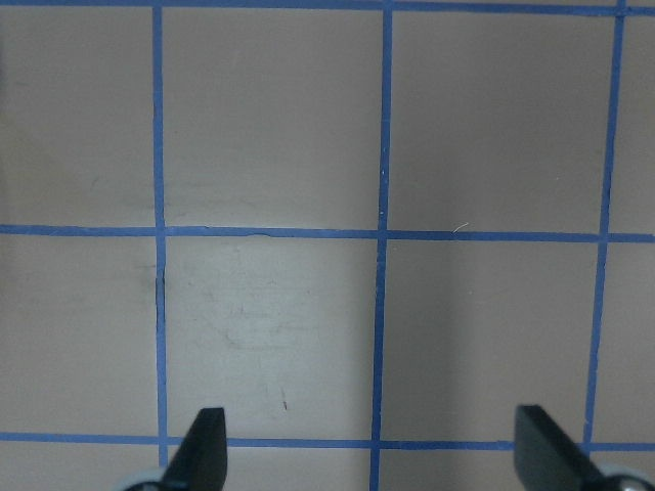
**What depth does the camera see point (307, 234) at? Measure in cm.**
It's about 51 cm away.

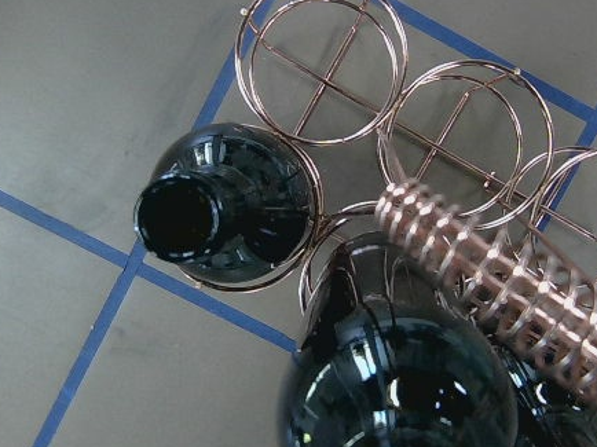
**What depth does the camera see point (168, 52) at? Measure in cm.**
It's about 44 cm away.

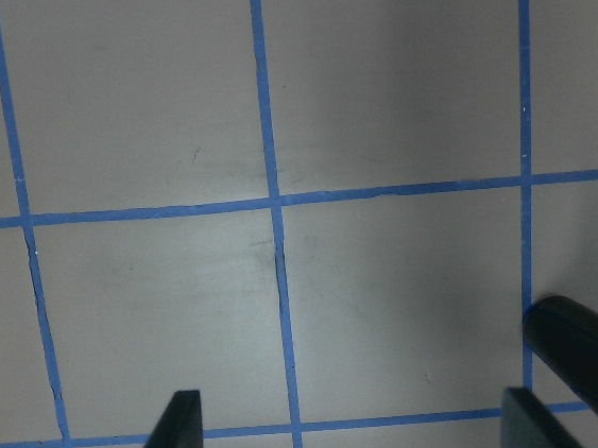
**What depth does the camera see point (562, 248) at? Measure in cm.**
It's about 47 cm away.

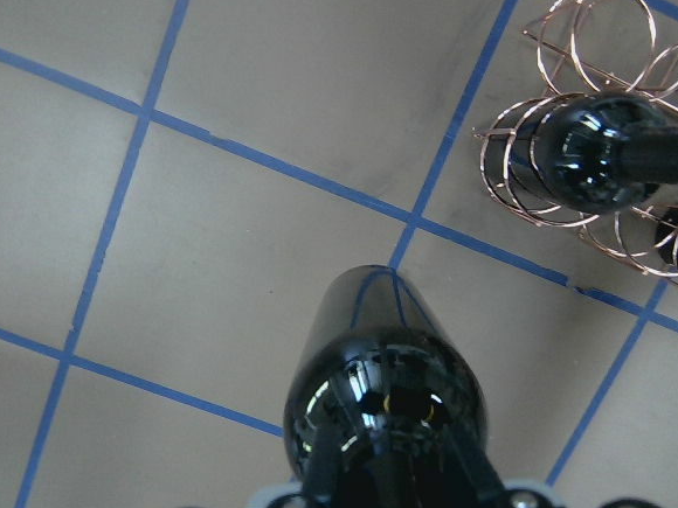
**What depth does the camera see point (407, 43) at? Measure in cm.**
It's about 44 cm away.

